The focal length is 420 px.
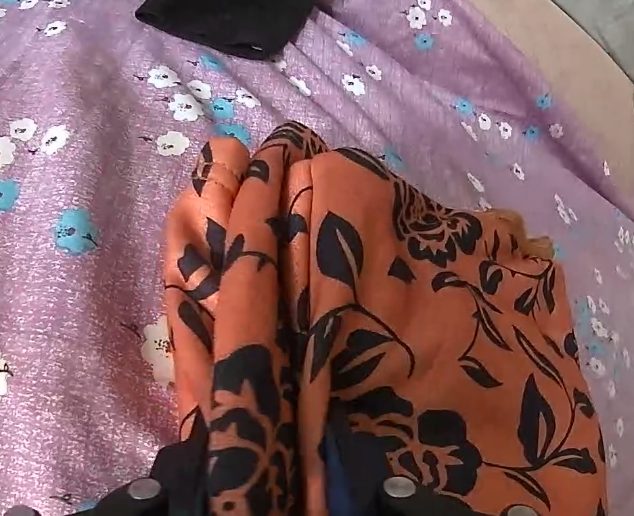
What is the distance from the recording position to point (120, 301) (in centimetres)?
14.9

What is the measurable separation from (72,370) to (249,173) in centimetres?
9.6

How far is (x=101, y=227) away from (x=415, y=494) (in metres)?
0.157

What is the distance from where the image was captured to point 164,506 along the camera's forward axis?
6.7cm

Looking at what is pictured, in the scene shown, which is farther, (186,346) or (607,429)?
(607,429)

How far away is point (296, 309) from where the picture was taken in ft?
0.395

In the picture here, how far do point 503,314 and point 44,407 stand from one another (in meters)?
0.198

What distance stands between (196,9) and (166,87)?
10.7cm

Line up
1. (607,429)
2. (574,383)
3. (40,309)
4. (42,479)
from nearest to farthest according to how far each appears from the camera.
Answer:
(42,479) → (40,309) → (574,383) → (607,429)

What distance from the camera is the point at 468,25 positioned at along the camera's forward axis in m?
0.419

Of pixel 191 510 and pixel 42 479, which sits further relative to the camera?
pixel 42 479

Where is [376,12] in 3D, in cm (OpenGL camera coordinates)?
(7.6, 28.5, -41.9)

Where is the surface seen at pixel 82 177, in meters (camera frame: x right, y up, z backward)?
(-0.108, 0.040, -0.169)

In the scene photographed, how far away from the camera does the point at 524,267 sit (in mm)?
219

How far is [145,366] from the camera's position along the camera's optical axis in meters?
0.140

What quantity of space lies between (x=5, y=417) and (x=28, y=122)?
158 mm

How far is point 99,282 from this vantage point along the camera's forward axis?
14.7 cm

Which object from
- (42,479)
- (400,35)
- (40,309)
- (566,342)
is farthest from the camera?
(400,35)

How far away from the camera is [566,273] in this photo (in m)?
0.356

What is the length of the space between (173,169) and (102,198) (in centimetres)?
4.4

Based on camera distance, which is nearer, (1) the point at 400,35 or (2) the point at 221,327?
(2) the point at 221,327

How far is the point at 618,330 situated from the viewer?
0.364 meters

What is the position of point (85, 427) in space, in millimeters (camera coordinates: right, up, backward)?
(-77, -56, -115)
